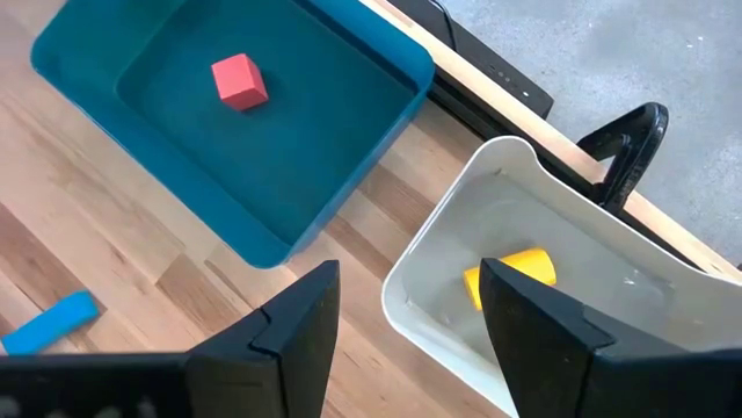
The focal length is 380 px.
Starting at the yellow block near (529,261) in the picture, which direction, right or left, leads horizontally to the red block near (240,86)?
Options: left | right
left
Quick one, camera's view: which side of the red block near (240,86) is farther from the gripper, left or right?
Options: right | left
left
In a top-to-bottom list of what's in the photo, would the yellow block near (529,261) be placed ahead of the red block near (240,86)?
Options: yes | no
no
